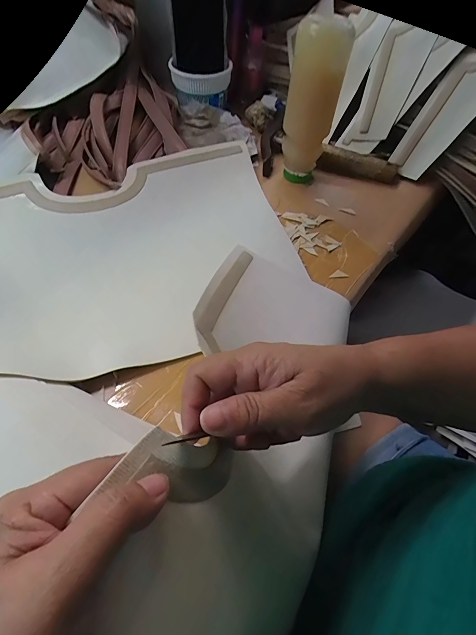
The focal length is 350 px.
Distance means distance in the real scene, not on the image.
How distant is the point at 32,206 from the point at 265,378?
400 millimetres

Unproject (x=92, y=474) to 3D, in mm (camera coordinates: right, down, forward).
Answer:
(-62, 67, 148)

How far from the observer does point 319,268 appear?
408 mm

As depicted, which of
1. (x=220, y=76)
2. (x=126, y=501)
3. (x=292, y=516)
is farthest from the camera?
(x=220, y=76)

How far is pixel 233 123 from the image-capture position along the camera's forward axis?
55.7 centimetres

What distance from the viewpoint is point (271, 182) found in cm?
49.5

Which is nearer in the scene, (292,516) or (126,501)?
(126,501)

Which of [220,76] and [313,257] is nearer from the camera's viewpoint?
[313,257]

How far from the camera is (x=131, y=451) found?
0.517 feet

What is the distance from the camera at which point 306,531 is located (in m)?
0.251

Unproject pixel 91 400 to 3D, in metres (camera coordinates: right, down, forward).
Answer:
(-0.127, 0.072, 0.302)

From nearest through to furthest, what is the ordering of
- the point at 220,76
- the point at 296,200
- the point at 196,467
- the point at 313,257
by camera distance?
1. the point at 196,467
2. the point at 313,257
3. the point at 296,200
4. the point at 220,76

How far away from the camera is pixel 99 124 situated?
0.480 m

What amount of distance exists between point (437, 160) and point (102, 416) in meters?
0.560

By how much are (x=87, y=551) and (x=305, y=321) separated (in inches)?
12.56

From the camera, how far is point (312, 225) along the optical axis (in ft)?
1.458

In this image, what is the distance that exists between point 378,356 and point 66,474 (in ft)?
0.568

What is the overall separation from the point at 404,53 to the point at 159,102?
34.3 centimetres

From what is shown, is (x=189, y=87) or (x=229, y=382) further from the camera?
(x=189, y=87)

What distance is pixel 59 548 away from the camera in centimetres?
11.8

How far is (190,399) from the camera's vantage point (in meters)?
0.186

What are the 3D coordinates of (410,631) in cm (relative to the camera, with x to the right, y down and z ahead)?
(8.4, 15.3, 16.8)

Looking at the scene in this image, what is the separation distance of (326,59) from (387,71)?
204mm
